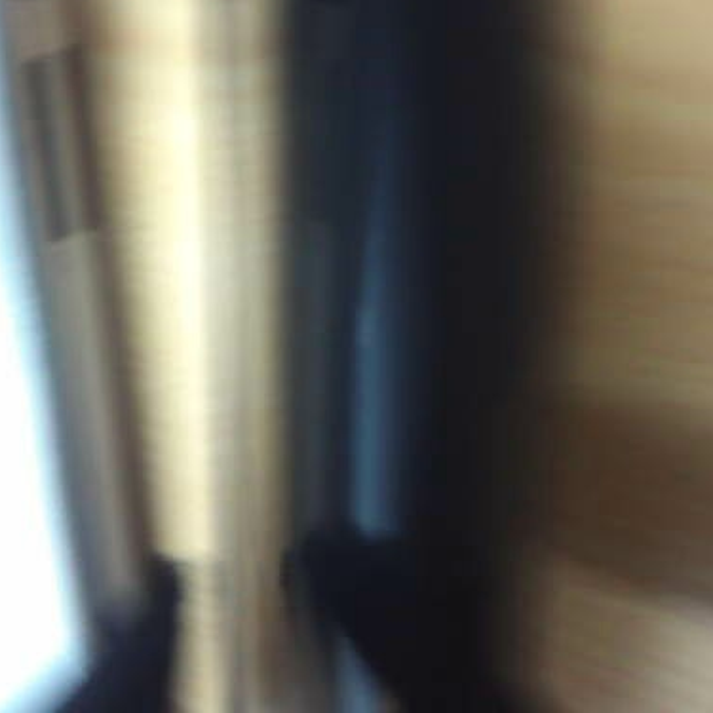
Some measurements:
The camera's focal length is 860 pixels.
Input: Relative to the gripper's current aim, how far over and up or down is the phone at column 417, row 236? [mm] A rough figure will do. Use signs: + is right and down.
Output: [+11, -24]
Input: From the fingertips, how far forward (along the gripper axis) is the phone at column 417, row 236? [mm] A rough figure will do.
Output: 36
